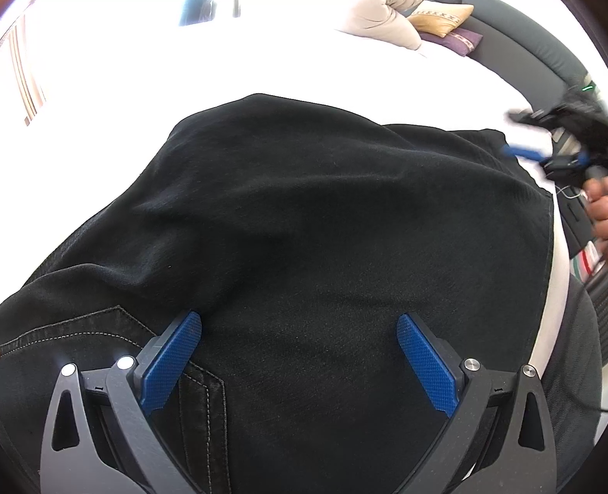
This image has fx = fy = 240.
Question: At which pixel can you see the stitched back pocket, and how far away, in millimetres?
Answer: (113,331), 99 millimetres

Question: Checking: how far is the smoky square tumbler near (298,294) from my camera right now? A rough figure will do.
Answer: I can't see the smoky square tumbler here.

